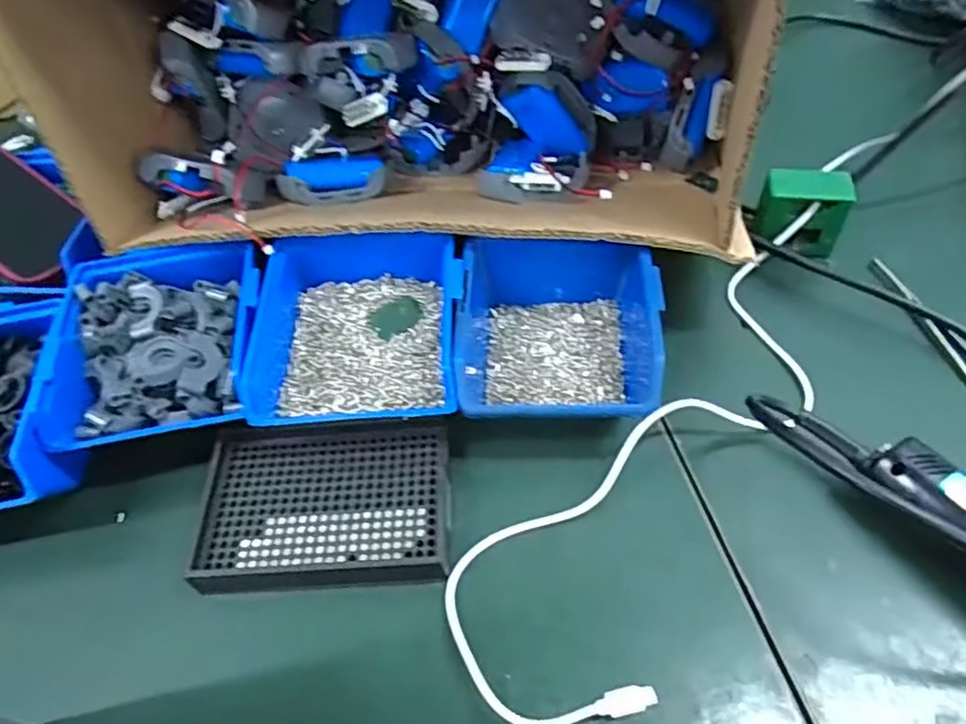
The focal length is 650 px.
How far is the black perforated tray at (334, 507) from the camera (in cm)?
36.5
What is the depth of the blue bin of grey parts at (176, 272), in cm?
40.6
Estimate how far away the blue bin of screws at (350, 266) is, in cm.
39.9
